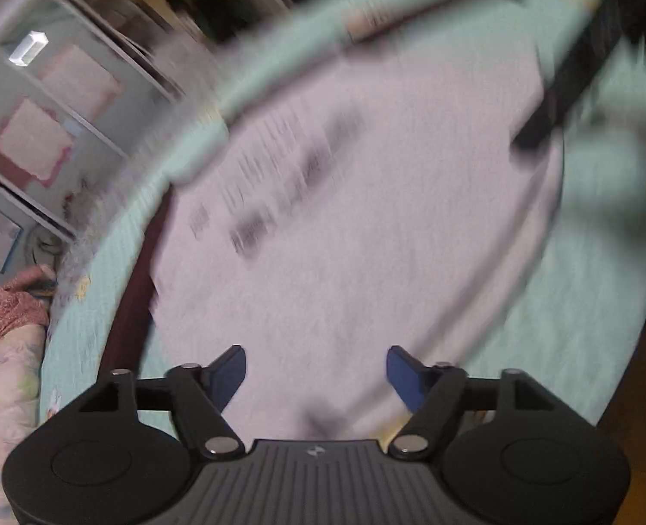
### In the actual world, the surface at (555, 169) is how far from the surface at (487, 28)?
Approximately 10.6 inches.

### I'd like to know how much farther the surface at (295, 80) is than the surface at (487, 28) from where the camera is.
Approximately 6.5 inches.

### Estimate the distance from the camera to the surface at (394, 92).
Approximately 11.4 inches.

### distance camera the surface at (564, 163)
Approximately 6.1 inches.

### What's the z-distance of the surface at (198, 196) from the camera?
Approximately 16.2 inches.

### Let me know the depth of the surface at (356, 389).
Approximately 6.4 inches.

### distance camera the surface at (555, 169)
Approximately 6.2 inches.

